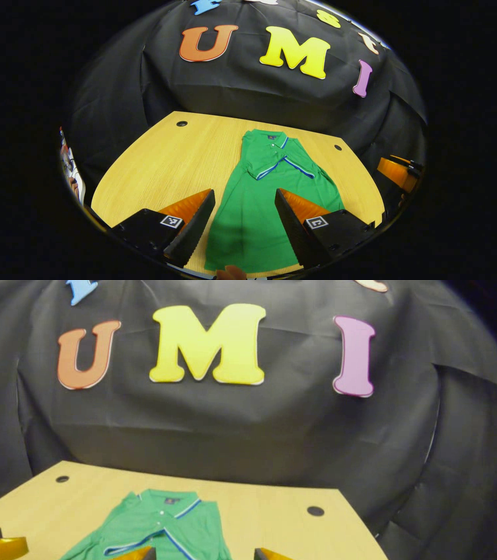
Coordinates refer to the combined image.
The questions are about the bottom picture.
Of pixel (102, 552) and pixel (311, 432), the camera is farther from pixel (311, 432).
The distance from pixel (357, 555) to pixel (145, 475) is 70 cm.
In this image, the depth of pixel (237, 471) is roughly 66 cm.
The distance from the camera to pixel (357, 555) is 35 cm.
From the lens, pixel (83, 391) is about 60 cm away.
